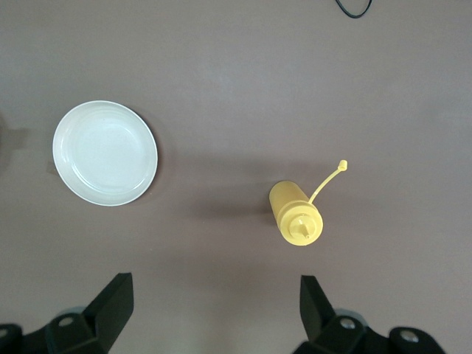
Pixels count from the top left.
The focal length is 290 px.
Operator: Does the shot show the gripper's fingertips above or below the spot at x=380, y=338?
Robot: Above.
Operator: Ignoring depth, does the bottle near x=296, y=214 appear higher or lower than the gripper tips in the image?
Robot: Higher.
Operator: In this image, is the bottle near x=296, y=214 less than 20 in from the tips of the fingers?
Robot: Yes.
